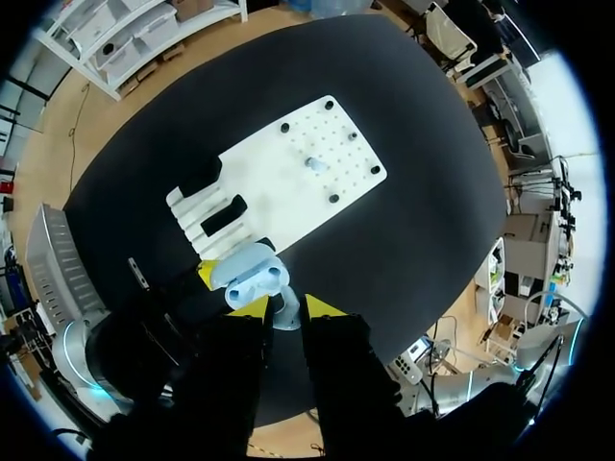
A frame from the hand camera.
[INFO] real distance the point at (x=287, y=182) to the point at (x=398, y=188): 7.0 inches.
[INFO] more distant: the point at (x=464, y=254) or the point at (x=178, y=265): The point at (x=464, y=254).
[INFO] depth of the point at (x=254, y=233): 10.5 inches.
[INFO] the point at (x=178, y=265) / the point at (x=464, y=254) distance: 21.2 inches.
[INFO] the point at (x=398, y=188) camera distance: 11.6 inches.
